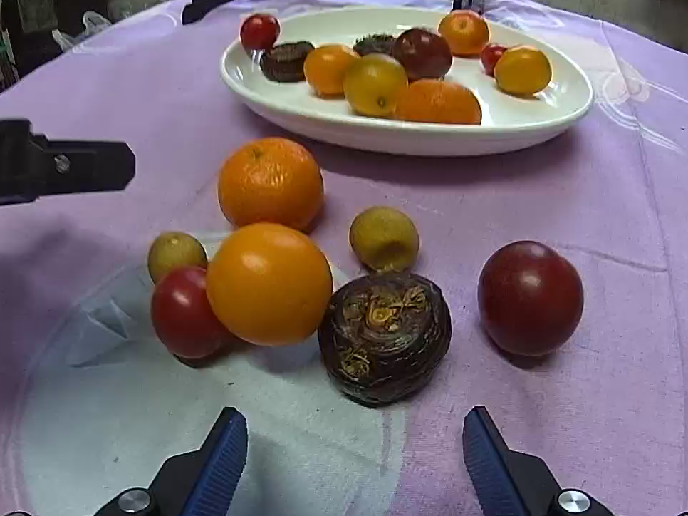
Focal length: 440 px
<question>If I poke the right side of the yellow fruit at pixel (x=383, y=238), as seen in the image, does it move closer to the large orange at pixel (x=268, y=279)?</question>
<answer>Yes.</answer>
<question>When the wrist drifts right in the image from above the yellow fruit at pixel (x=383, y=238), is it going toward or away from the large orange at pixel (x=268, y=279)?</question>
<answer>Away from.</answer>
